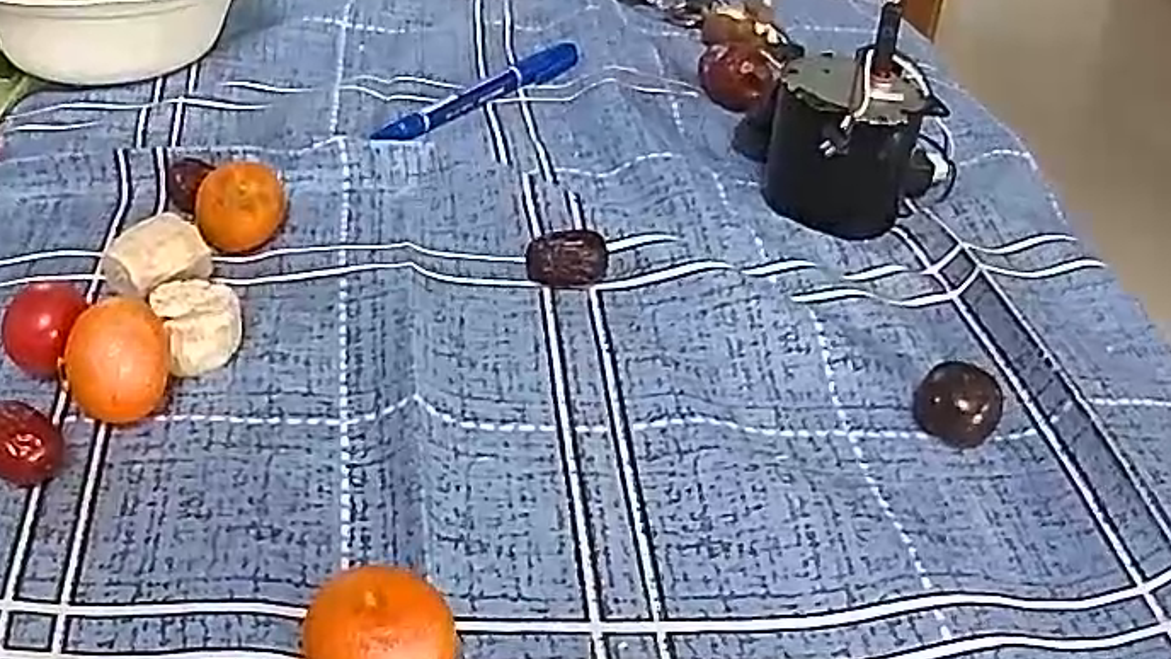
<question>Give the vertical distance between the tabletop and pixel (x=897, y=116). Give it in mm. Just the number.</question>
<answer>52</answer>
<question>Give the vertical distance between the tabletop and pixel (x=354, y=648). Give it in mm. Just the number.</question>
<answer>20</answer>
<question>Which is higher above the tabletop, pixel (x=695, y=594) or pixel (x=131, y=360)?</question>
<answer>pixel (x=131, y=360)</answer>
